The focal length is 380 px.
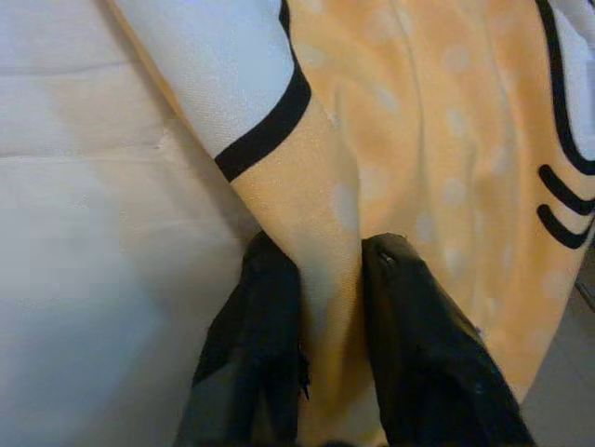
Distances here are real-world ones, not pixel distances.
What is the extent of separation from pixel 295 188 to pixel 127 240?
0.135 ft

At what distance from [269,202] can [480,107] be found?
0.100 m

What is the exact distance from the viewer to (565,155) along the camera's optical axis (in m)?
0.143

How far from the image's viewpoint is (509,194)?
0.146 meters

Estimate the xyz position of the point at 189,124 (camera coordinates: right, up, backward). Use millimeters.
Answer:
(-23, 21, -79)

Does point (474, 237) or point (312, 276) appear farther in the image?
point (474, 237)

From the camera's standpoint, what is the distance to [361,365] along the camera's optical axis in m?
0.083

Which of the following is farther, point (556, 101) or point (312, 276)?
point (556, 101)

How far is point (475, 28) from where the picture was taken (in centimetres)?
13.7

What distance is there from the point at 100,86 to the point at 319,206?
0.058m

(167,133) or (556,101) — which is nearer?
(167,133)

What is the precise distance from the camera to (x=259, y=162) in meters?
0.074

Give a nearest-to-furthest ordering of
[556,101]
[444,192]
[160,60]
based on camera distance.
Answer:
1. [160,60]
2. [444,192]
3. [556,101]

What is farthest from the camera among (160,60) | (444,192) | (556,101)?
(556,101)

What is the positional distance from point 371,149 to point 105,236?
7.0cm

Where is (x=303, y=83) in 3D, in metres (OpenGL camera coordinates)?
(0.000, 0.029, -0.078)

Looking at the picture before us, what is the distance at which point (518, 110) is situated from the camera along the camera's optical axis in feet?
0.478

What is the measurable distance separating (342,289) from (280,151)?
30 mm

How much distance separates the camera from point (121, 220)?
0.086 metres

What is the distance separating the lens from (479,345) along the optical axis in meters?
0.064

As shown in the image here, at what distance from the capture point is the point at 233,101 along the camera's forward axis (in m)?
0.071

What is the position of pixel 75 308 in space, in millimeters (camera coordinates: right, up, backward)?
(-47, -17, -79)

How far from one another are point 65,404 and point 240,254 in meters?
0.045
